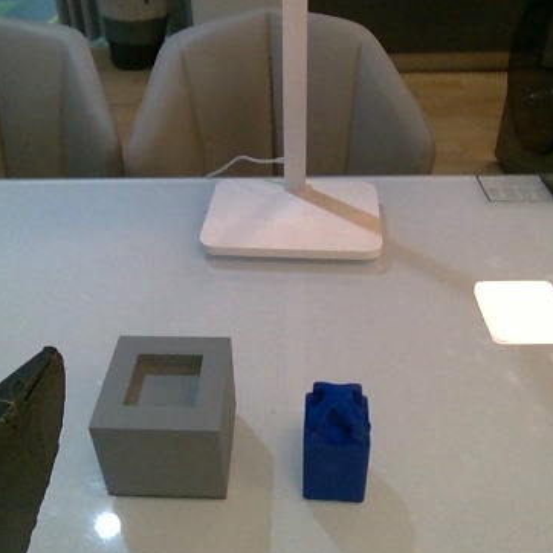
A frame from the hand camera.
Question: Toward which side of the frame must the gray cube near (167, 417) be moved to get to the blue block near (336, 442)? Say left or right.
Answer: Right

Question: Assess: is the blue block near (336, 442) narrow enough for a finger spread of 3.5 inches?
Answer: Yes

